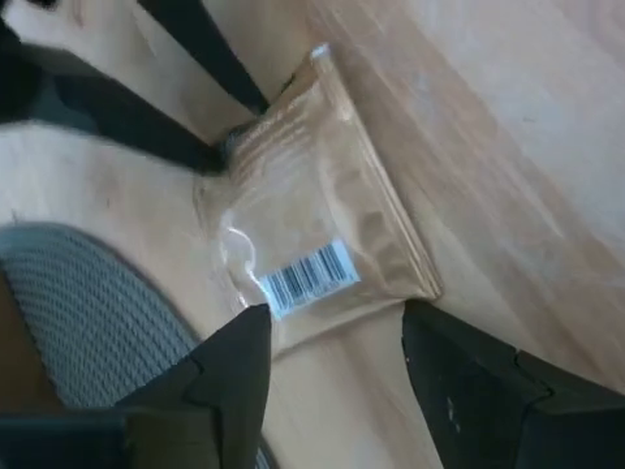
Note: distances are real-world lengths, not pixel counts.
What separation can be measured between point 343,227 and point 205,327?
0.058m

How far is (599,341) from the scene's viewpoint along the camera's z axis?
0.272 feet

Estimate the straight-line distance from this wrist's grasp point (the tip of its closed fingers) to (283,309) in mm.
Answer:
15

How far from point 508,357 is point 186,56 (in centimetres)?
12.4

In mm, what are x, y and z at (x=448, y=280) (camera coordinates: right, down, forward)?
(30, 10, 96)

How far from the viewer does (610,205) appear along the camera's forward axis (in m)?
0.081

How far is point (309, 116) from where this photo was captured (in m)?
0.109

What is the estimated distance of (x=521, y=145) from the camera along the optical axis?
0.289ft

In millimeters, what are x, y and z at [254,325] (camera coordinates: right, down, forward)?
(-12, 19, 89)

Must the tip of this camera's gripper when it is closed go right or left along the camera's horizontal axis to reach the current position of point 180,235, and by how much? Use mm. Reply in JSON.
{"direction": "left", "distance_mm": 48}

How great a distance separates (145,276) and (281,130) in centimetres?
6.8

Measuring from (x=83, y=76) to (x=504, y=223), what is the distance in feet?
0.390

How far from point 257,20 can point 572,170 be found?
8.8cm

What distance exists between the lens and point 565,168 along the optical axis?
0.277 feet

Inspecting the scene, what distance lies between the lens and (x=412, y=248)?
0.322ft

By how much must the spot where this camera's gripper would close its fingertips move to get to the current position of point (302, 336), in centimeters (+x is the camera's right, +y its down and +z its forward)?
(-0.8, 0.7, 0.3)

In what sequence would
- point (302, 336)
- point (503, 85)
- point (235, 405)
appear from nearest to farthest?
point (235, 405) < point (503, 85) < point (302, 336)

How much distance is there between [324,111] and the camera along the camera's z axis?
0.351 feet

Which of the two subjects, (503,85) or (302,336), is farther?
(302,336)

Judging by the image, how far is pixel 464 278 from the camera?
0.309ft

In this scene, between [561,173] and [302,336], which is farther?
[302,336]

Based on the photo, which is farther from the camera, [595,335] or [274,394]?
[274,394]

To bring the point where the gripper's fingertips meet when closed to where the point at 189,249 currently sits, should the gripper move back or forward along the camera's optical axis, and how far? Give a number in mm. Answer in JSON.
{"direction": "forward", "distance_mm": 23}

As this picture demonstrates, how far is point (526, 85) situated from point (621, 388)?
0.062 m

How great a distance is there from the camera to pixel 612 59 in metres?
0.081

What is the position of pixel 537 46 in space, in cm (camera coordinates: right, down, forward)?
(4.5, -3.8, 8.6)

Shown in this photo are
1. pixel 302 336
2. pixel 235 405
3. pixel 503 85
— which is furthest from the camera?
pixel 302 336
